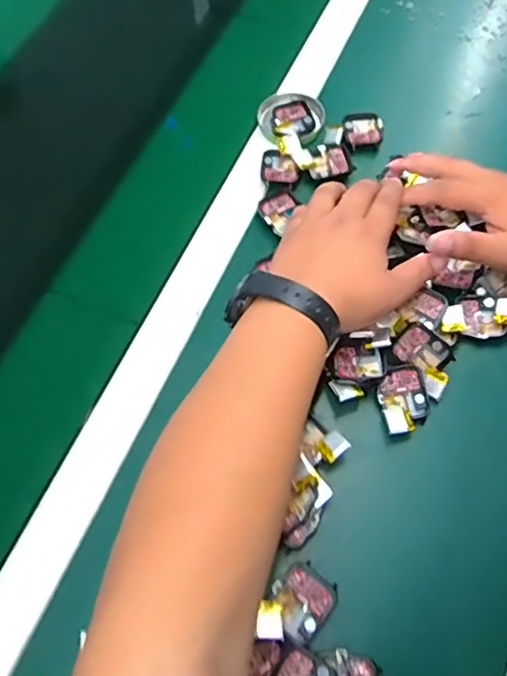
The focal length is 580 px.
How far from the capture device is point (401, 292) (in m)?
0.429

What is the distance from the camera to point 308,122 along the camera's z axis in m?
0.584

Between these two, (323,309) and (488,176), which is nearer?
(323,309)

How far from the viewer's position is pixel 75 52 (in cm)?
125.0

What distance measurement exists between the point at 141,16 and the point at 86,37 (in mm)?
131

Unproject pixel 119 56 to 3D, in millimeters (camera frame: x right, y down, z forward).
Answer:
(-296, -622, 1291)

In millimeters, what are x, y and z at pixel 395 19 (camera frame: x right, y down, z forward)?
(165, -369, 668)

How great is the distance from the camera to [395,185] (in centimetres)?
48.4

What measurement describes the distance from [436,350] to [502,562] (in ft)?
0.608

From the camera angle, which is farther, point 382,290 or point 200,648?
point 382,290

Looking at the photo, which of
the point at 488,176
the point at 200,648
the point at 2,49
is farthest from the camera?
the point at 2,49

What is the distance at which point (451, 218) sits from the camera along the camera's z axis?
19.57 inches

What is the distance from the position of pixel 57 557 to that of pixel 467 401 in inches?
14.45

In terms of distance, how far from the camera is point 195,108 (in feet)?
2.048

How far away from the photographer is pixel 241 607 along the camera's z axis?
0.282 m

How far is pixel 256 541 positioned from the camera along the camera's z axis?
0.302 meters

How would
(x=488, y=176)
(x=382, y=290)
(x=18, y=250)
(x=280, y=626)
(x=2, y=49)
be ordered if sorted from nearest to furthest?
(x=280, y=626) → (x=382, y=290) → (x=488, y=176) → (x=18, y=250) → (x=2, y=49)

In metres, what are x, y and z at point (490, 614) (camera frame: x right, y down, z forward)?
(0.189, 0.221, 0.459)

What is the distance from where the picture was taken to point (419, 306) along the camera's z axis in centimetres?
47.1

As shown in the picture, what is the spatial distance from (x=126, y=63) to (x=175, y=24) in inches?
5.56

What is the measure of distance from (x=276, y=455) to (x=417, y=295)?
212mm

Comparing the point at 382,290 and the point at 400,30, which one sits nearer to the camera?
the point at 382,290

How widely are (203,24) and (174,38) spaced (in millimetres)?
74
